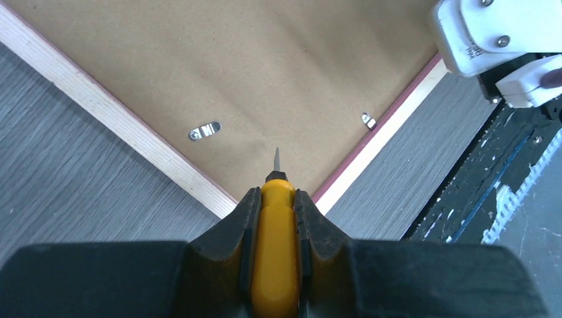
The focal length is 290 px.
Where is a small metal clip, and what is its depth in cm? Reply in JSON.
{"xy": [207, 129], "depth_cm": 20.8}
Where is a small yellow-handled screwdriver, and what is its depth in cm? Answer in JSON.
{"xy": [285, 291], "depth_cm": 5.4}
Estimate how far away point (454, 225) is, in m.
0.340
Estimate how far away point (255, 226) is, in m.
0.095
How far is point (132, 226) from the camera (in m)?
0.208
